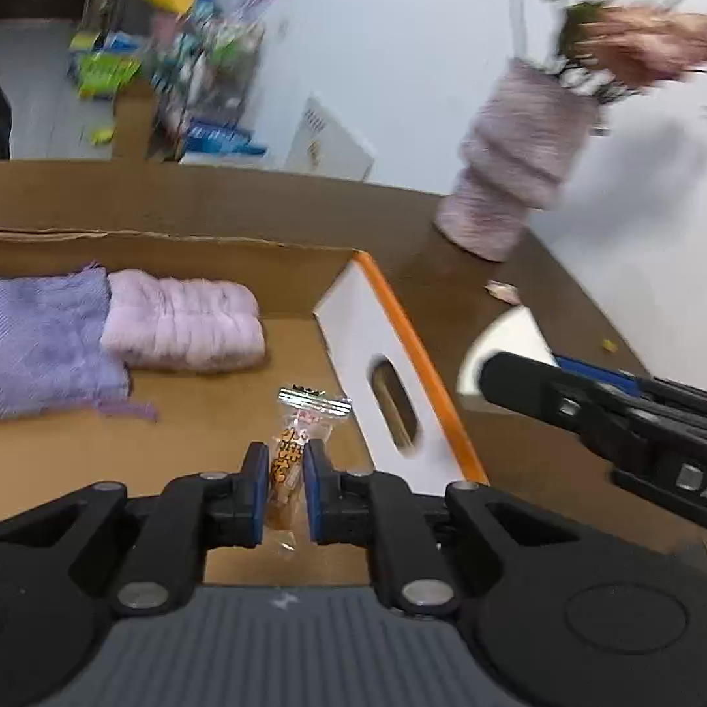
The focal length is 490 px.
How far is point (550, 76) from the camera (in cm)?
39.9
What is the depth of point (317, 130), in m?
1.306
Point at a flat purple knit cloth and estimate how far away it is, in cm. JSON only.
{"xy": [10, 342], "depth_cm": 24.2}
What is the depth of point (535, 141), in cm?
43.9
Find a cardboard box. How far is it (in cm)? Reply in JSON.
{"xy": [134, 439], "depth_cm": 26.2}
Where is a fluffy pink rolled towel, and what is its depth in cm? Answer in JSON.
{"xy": [186, 322], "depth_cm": 28.8}
